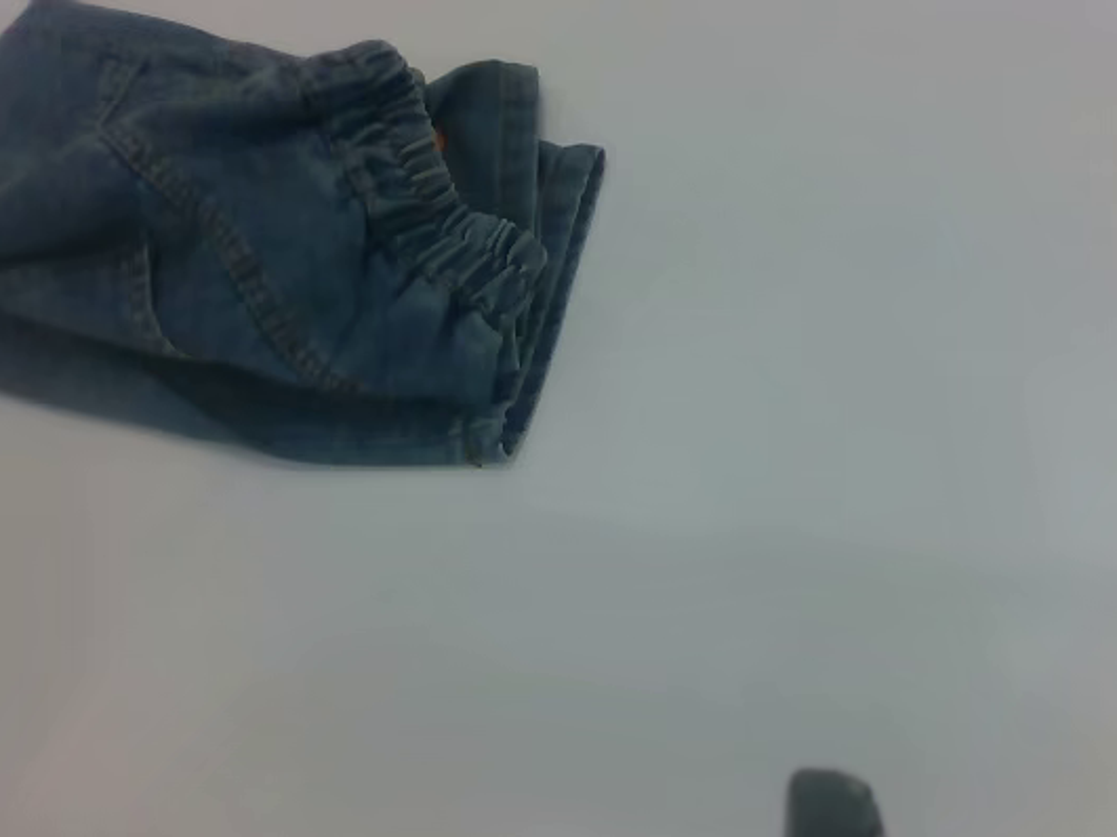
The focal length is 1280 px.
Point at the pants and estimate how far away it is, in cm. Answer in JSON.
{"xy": [268, 253], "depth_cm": 47.7}
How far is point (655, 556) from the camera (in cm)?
47.8
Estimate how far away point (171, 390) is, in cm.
50.0
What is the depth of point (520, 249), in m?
0.508
